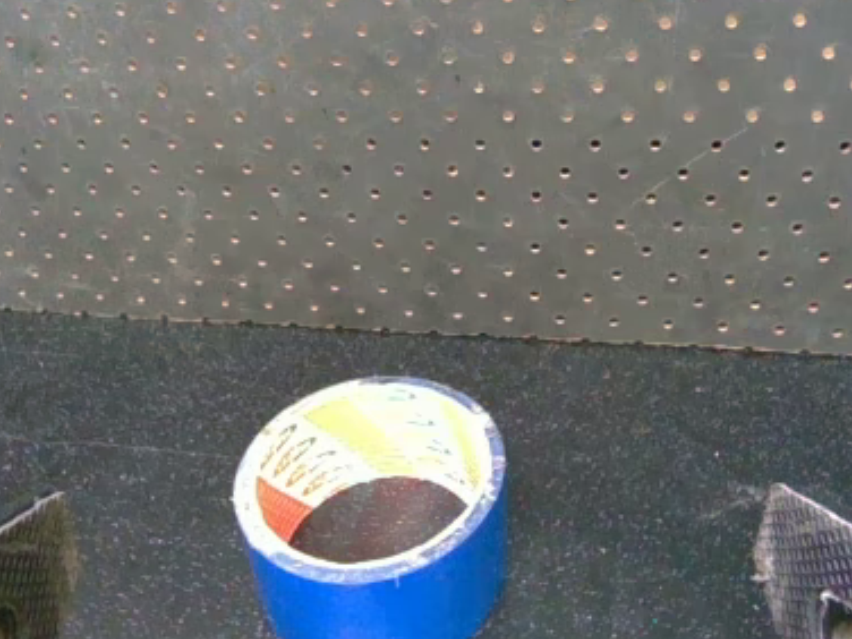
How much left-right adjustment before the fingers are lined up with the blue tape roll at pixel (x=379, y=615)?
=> Estimate: 1.3 centimetres left.
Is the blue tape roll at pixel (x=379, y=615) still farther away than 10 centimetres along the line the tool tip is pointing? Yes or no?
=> No.
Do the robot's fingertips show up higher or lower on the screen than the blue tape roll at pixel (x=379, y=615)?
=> In the picture, the robot's fingertips appear higher than the blue tape roll at pixel (x=379, y=615).
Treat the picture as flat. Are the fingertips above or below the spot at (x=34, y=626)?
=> The fingertips appear above the spot at (x=34, y=626) in the picture.
